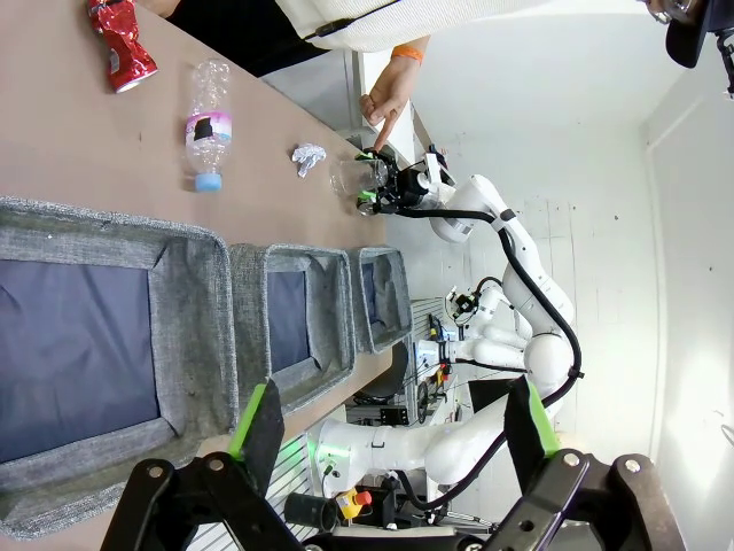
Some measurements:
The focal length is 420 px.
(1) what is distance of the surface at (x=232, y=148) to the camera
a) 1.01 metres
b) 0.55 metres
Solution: b
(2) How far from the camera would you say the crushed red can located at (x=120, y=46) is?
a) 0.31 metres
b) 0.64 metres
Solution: a
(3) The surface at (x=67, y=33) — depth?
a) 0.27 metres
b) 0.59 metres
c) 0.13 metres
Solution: a
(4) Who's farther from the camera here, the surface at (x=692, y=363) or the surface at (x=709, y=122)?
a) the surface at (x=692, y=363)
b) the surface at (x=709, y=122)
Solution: a
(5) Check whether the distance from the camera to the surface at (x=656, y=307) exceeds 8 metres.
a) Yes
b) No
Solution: b
